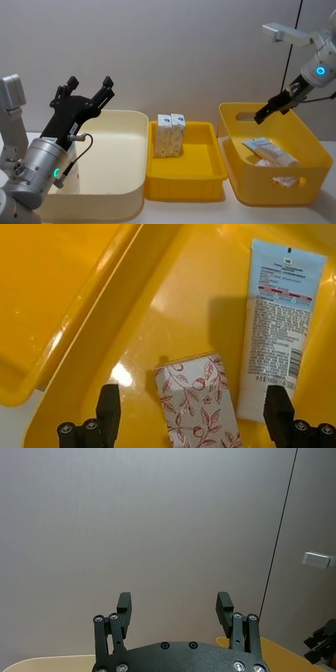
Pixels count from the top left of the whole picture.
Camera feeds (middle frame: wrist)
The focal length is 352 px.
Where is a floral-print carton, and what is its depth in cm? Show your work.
Position in the image: (198, 412)
Edge pixels: (166, 422), (232, 405)
Size in pixels = sqrt((232 - 166)^2 + (422 - 405)^2) = 68 px
Physical size: about 6.3 cm
Distance from the camera = focal length * physical size / size in pixels = 352 * 6.3 / 68 = 32.6 cm
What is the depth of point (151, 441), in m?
0.35
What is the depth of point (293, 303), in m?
0.35
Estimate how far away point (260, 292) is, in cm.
34.9
